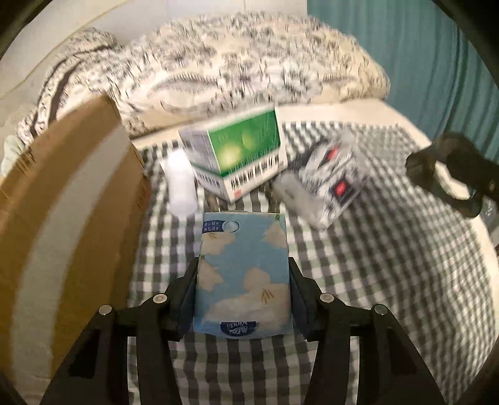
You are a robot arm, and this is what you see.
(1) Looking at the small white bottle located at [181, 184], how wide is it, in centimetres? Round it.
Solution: Probably around 3 cm.
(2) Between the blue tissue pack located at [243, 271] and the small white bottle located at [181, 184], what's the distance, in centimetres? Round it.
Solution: My estimate is 15 cm.
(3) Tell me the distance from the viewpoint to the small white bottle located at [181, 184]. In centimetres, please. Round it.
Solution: That's 21 cm.
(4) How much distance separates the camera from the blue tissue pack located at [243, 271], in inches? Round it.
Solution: It's about 4 in away.
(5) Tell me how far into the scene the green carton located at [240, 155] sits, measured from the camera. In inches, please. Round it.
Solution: Close to 7 in.
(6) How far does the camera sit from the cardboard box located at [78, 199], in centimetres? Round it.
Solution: Around 10 cm.
